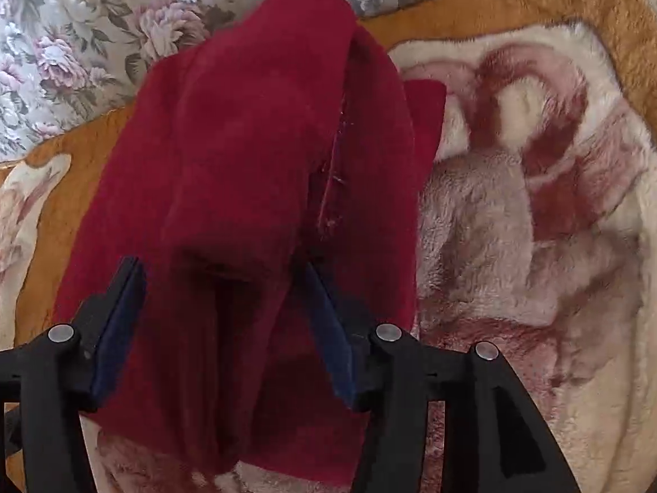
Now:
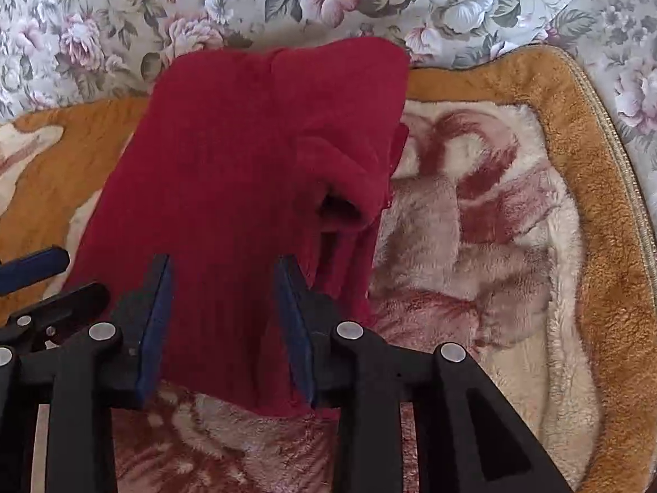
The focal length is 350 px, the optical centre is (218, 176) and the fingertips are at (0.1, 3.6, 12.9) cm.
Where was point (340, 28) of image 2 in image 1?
out of view
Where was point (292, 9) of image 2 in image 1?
out of view
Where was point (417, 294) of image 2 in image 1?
[481, 327]
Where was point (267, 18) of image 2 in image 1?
out of view
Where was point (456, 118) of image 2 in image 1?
[504, 57]
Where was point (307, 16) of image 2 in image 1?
out of view
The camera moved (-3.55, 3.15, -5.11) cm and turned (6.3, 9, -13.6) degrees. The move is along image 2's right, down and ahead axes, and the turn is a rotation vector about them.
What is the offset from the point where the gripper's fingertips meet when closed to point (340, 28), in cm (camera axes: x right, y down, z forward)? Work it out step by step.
Match in image 1: out of view, so can't triangulate
Depth by eye ~ 29.1 cm
Right of the camera ~ 11.3 cm
Down from the camera ~ -13.8 cm
From the fingertips = (right, down, depth) - fingertips = (11.3, -13.8, 29.1) - (0.1, 3.6, 12.9) = (11.2, -17.4, 16.2) cm
Would the fingertips close on that exact spot? no
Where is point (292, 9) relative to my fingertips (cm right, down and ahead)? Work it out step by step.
Match in image 1: out of view, so can't triangulate
Depth by eye ~ 29.7 cm
Right of the camera ~ 7.0 cm
Down from the camera ~ -15.6 cm
From the fingertips = (right, down, depth) - fingertips = (7.0, -15.6, 29.7) - (0.1, 3.6, 12.9) = (6.9, -19.2, 16.8) cm
Would the fingertips close on that exact spot? no
